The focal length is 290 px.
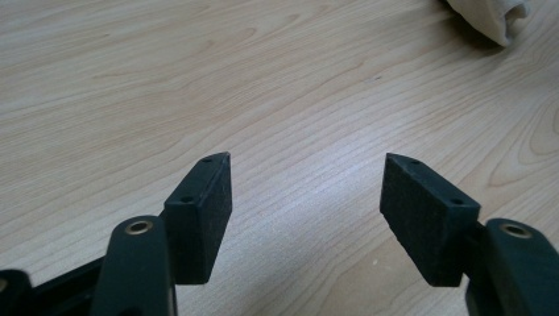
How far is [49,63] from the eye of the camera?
22.8 centimetres

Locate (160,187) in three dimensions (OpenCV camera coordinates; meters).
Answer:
(-0.068, 0.017, 0.162)

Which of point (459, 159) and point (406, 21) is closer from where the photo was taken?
point (459, 159)

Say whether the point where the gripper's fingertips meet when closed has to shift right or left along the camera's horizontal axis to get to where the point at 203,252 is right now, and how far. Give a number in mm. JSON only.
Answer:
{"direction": "left", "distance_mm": 29}

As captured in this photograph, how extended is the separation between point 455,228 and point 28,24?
362 mm

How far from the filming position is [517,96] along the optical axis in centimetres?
21.4

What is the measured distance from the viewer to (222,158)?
96 millimetres

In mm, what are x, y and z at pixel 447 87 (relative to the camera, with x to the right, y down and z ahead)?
(129, -55, 219)

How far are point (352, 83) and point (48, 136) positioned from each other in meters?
0.213

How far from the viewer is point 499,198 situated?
16.2 centimetres

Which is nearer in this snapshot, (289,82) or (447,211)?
(447,211)

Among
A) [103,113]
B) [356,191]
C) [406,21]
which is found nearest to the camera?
[356,191]

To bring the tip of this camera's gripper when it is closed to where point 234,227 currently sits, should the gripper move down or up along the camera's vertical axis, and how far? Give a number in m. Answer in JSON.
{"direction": "down", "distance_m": 0.028}

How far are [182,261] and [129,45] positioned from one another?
0.774 feet

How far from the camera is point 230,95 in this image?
0.686ft

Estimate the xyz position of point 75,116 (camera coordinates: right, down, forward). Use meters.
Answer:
(-0.139, -0.029, 0.194)

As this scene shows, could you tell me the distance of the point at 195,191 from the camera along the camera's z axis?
0.247 feet

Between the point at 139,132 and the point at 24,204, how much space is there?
2.79 inches

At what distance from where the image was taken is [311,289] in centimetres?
13.2

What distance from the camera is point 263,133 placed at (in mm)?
188

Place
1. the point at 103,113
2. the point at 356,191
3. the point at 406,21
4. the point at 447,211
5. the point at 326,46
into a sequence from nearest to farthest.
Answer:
the point at 447,211, the point at 356,191, the point at 103,113, the point at 326,46, the point at 406,21

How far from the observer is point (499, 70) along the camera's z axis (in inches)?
9.16

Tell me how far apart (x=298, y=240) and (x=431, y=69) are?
184 millimetres

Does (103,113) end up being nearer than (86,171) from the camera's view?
No

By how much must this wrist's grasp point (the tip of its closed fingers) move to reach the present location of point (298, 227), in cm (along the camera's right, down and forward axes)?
(0.0, 2.9, 3.6)

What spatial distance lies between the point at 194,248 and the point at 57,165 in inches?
5.87

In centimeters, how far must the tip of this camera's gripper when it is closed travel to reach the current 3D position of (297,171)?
5.7
